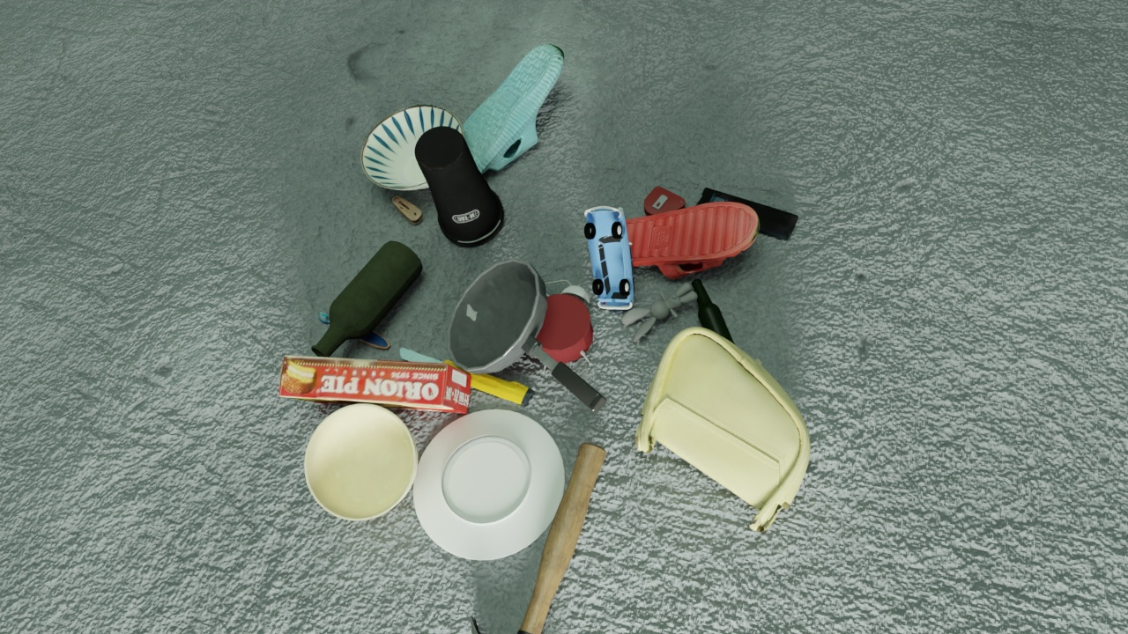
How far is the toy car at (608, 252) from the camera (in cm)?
116.0
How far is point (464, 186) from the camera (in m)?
1.157
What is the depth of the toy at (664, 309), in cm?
115.3
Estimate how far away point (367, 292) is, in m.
1.169
